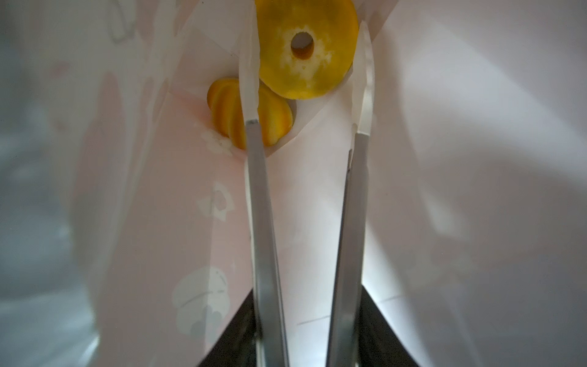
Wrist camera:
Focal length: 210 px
Distance and direction, both horizontal and vertical, from the gripper's aim to the yellow pastry at <300, 73>?
A: left 0.00 metres, up 0.08 metres
B: left 0.00 metres, down 0.08 metres

A

Along the gripper's pointing direction, how far is the fingertip plane from the yellow pastry at <300, 73>?
A: 0.12 metres
B: 0.02 metres
C: 0.04 metres
D: 0.07 metres

A

